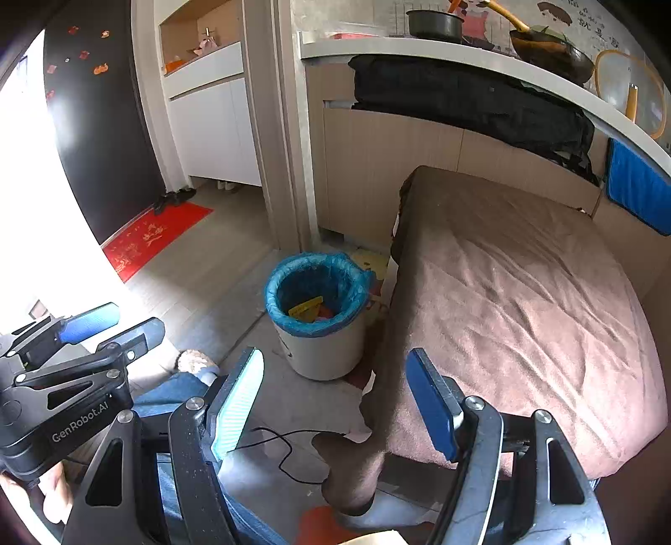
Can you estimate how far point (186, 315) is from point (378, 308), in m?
0.740
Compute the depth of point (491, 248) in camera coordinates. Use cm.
31.9
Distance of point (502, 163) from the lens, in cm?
52.4
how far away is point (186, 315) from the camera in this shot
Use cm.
91.5
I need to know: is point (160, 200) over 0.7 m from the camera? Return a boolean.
True
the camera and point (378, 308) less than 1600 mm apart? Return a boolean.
True
